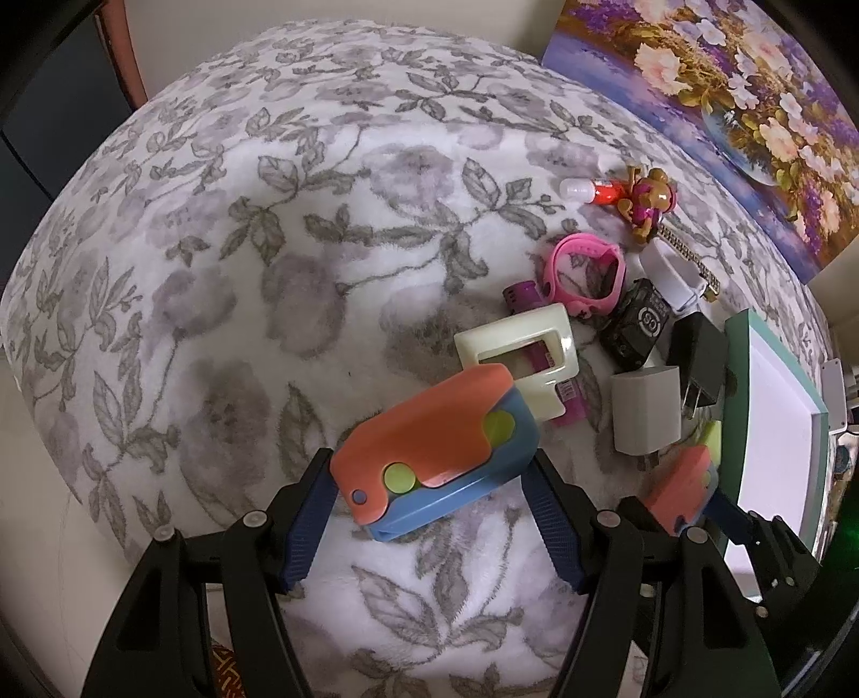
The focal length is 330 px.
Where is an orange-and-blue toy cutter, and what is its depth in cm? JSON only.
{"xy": [428, 456], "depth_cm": 10.1}
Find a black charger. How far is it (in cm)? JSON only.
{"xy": [699, 347], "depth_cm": 15.6}
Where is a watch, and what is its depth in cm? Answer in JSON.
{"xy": [580, 243], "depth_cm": 18.2}
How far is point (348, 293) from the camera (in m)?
0.167
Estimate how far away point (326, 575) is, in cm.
13.0
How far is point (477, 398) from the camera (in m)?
0.105
